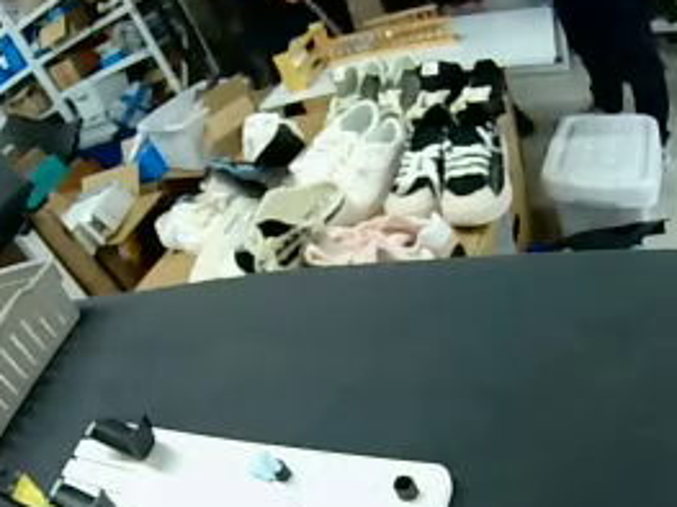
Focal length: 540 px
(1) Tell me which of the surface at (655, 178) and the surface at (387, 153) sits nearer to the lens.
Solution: The nearer one is the surface at (387, 153).
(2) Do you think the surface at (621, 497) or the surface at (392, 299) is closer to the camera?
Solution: The surface at (621, 497) is closer.
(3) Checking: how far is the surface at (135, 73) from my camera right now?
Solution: 357.5 cm or so.
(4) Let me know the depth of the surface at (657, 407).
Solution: Somewhere near 26.0 cm.
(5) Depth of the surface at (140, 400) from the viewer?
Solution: The camera is 41.8 cm from the surface at (140, 400).
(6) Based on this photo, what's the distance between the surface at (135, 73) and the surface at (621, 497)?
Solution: About 397.0 cm.
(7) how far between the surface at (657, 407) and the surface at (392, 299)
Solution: It's about 20.8 cm.
